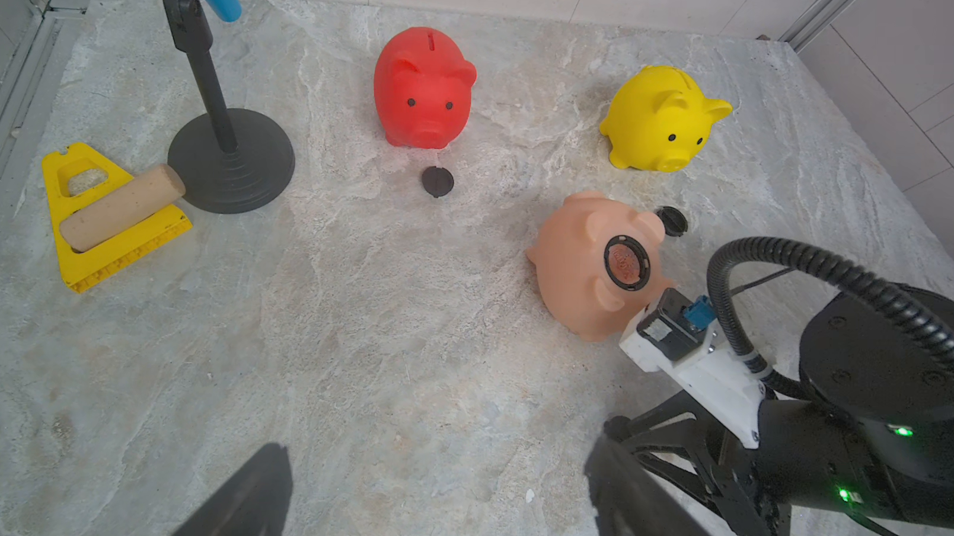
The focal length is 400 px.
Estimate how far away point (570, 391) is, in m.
0.351
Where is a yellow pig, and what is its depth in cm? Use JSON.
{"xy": [659, 121], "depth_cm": 43.2}
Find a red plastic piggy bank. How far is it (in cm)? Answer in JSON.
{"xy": [426, 76], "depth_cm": 37.2}
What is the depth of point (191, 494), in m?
0.270
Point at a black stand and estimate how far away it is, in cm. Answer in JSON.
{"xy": [232, 150], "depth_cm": 37.2}
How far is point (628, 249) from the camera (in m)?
0.330
